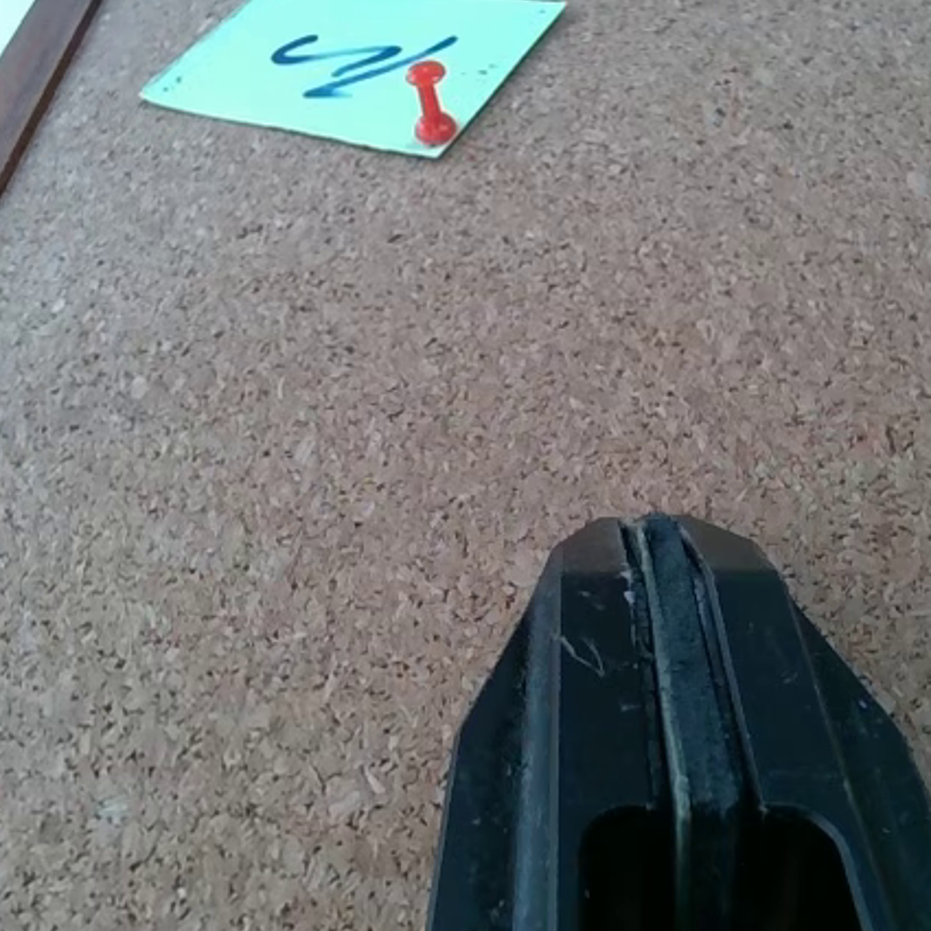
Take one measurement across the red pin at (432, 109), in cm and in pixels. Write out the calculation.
Real size ~ 1.5 cm
Endpoints: (425, 60), (438, 144)
Size in pixels = sqrt((438 - 425)**2 + (144 - 60)**2) = 85 px
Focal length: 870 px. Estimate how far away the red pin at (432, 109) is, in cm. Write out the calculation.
Depth = focal length * real size / size in pixels = 870 * 1.5 / 85 = 15.4 cm
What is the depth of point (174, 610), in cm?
11.7
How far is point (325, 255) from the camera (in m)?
0.15
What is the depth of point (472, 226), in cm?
14.9
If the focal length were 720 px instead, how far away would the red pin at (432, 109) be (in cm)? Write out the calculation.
Depth = focal length * real size / size in pixels = 720 * 1.5 / 85 = 12.7 cm
